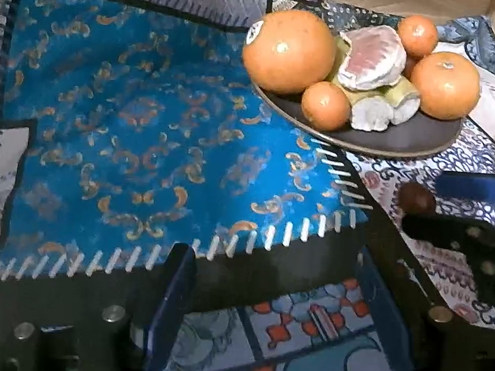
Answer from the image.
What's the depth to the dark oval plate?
around 24.0 cm

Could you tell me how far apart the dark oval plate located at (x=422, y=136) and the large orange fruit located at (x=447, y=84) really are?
around 4.7 cm

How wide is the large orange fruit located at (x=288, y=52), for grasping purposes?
around 6.4 cm

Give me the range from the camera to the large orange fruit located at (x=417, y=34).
around 23.7 cm

